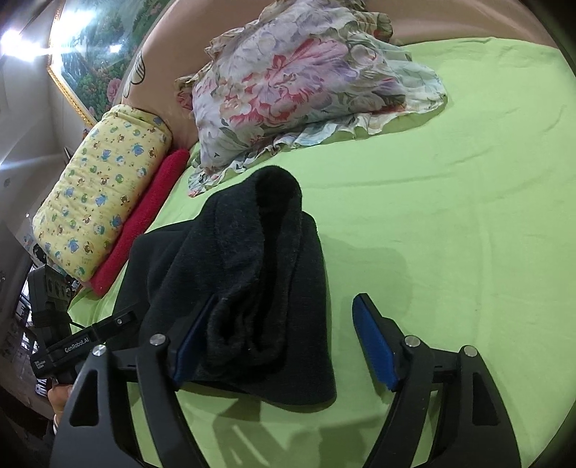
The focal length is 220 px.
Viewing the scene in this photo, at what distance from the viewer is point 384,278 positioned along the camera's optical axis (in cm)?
11.8

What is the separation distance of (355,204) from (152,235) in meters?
0.19

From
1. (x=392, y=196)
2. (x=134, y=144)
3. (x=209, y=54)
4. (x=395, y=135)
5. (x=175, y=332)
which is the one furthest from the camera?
(x=134, y=144)

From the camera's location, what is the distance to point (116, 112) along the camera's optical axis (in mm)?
454

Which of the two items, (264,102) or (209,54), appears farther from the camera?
(209,54)

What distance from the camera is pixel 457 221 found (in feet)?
0.34

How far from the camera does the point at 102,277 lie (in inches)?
15.82

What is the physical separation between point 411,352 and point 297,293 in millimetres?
64

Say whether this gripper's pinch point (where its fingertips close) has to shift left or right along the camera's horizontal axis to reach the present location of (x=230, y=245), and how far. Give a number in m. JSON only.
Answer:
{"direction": "left", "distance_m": 0.028}

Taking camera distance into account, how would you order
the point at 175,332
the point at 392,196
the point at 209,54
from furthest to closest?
the point at 209,54 → the point at 392,196 → the point at 175,332

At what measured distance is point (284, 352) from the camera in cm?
10.0

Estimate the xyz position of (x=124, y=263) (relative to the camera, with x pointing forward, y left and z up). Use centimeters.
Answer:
(42.9, 38.6, -6.0)

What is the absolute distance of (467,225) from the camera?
0.10m

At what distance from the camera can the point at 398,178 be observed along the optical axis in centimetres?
15.1

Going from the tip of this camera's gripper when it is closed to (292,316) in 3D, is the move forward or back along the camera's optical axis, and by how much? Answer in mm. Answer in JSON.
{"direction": "back", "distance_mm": 22}

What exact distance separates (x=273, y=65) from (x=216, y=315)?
0.29 m

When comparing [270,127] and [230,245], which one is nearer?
[230,245]

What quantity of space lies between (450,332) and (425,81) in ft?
0.86

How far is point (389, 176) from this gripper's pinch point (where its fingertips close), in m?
0.12

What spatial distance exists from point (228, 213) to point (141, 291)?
160 millimetres

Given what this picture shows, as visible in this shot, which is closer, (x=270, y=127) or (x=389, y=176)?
(x=389, y=176)

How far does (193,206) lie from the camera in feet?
1.17

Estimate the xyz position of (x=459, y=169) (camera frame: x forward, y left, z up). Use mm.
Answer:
(119, -126, 50)

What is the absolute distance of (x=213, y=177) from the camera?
38.3cm

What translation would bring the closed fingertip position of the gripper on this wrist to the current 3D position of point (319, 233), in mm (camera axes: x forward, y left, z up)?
(37, -24, 40)

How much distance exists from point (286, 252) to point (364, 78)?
0.22m

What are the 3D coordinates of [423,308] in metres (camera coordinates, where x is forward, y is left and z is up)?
(0.094, -0.071, -0.036)
